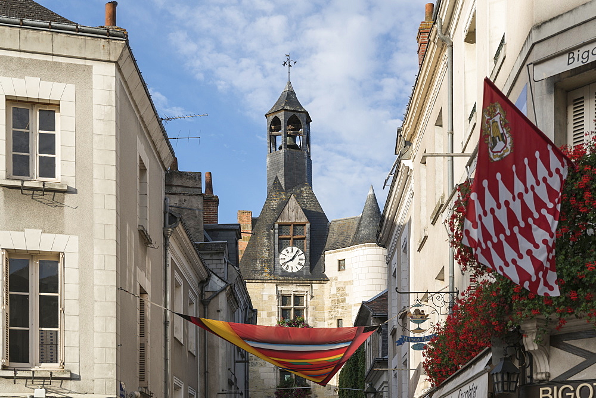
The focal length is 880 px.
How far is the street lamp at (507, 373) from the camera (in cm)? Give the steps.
Opposite edges: (505, 357), (505, 393)
Real size ≈ 32.3 cm
Size in pixels = 393 - 357 = 36 px
Depth = focal length * real size / size in pixels = 880 * 32.3 / 36 = 789.6 cm
